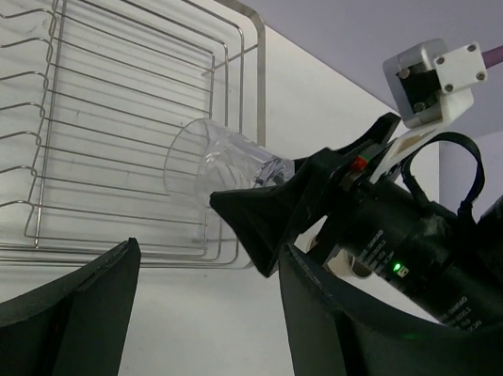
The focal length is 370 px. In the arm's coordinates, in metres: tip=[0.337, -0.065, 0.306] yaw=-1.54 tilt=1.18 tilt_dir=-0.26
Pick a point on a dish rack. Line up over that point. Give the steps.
Dish rack: at (64, 84)
Spot straight below the gripper: (58, 267)
Offset right in the picture ≈ -0.017 m
Offset up in the picture ≈ 0.204 m
Picture right, in the arm's axes = (cos(yaw), sin(yaw)) = (cos(-1.54), sin(-1.54)) = (0.031, -1.000)
Picture up, in the arm's axes = (-sin(yaw), cos(yaw)) = (1.000, 0.031)
Move = offset right × picture right + offset up × picture up = -0.017 × (0.031, -1.000) + 0.204 × (1.000, 0.031) = (0.203, 0.023) m
Target = tip + move = (0.337, -0.065) + (0.203, 0.023) = (0.540, -0.042) m
Distance to move = √(0.203² + 0.023²) = 0.204 m
Lined up before the move (within 0.02 m)? 0.204 ≥ 0.02, so no
